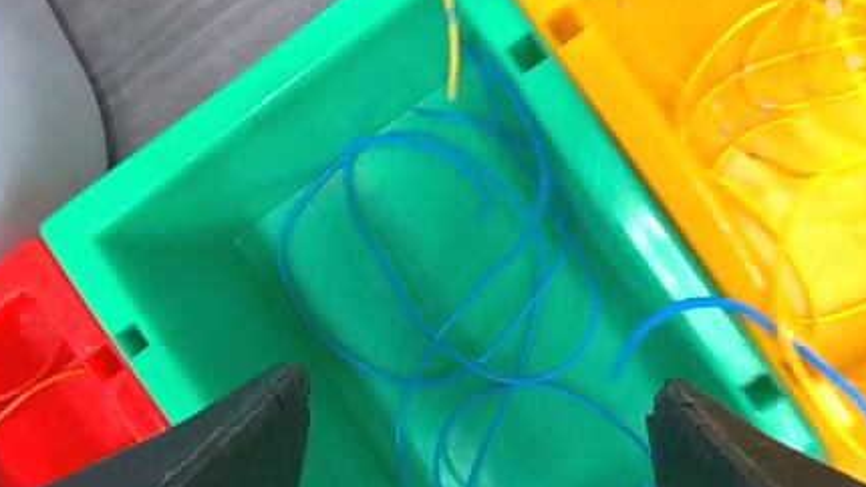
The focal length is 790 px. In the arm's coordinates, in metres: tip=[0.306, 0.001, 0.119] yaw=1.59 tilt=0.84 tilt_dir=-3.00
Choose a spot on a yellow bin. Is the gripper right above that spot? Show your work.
Yellow bin: at (649, 7)
Where the gripper would land: (528, 340)
Offset right in the picture ≈ 0.037 m
Offset up in the picture ≈ 0.101 m
Picture right, in the arm's axes = (cos(yaw), sin(yaw)) = (cos(1.59), sin(1.59)) = (-0.019, 1.000)
Picture up, in the arm's axes = (-sin(yaw), cos(yaw)) = (-1.000, -0.019)
Move = offset right × picture right + offset up × picture up = 0.037 × (-0.019, 1.000) + 0.101 × (-1.000, -0.019) = (-0.102, 0.035) m
Target = tip + move = (0.306, 0.001) + (-0.102, 0.035) = (0.204, 0.036) m
Length of the move = √((-0.102)² + 0.035²) = 0.108 m
Lined up (within 0.02 m)? 0.108 ≥ 0.02, so no
